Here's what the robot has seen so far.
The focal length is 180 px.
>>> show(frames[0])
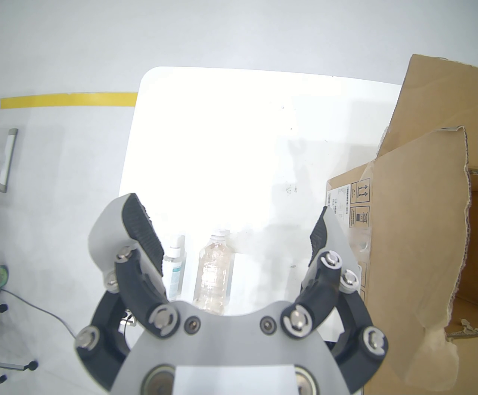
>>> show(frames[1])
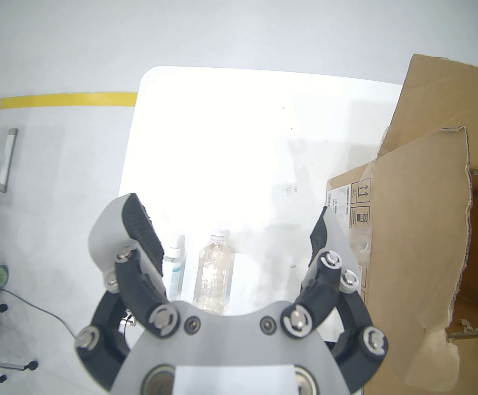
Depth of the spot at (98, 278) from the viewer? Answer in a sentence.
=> The depth at the spot at (98, 278) is 106.0 centimetres.
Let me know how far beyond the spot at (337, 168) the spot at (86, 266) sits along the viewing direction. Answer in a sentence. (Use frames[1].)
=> The distance from the camera to the spot at (86, 266) exceeds that to the spot at (337, 168) by 68.3 centimetres.
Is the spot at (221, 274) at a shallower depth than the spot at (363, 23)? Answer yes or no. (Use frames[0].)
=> yes
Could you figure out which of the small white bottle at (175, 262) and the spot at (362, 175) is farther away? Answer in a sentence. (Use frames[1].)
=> Looking at the small white bottle at (175, 262) and the spot at (362, 175), the one further back is the small white bottle at (175, 262).
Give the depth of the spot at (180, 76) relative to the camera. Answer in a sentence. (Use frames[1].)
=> The spot at (180, 76) has a depth from the camera of 44.6 centimetres.
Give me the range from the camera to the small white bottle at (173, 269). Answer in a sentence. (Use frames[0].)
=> Seen from the camera, the small white bottle at (173, 269) lies at a depth of 37.6 centimetres.
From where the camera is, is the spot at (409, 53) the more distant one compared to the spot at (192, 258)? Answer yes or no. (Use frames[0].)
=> yes
